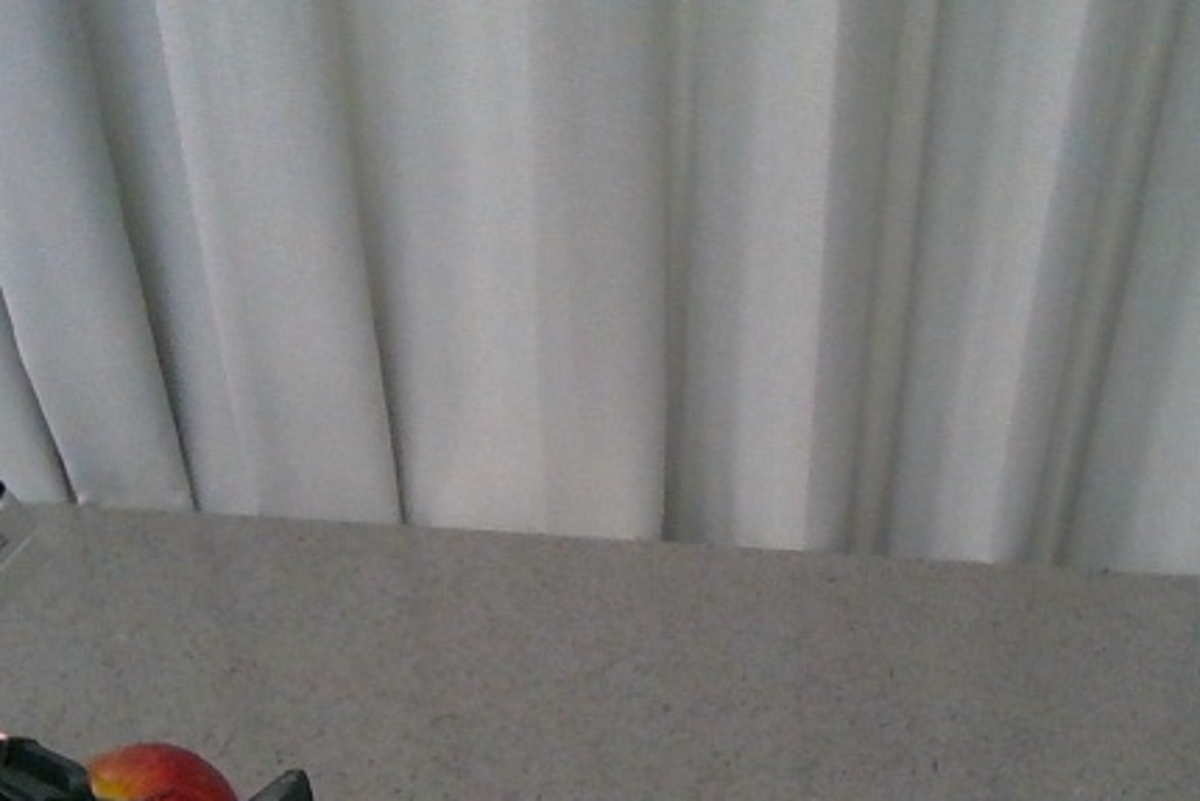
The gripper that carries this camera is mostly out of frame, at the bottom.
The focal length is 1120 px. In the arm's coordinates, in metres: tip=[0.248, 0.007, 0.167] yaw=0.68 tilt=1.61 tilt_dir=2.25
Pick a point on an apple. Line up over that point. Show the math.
Apple: at (166, 777)
Spot straight below the gripper: below the picture
Error right in the picture ≈ -0.185 m
Error up in the picture ≈ 0.225 m
Picture right, in the arm's axes = (cos(yaw), sin(yaw)) = (cos(0.68), sin(0.68)) = (0.778, 0.629)
Picture up, in the arm's axes = (-sin(yaw), cos(yaw)) = (-0.629, 0.778)
Move = error right * picture right + error up * picture up = -0.185 * (0.778, 0.629) + 0.225 * (-0.629, 0.778) = (-0.285, 0.059) m
Goal = tip + move = (0.248, 0.007) + (-0.285, 0.059) = (-0.037, 0.066) m
Length of the move = sqrt((-0.285)^2 + 0.059^2) = 0.291 m
Lined up before moving (within 0.02 m)? 0.291 >= 0.02, so no
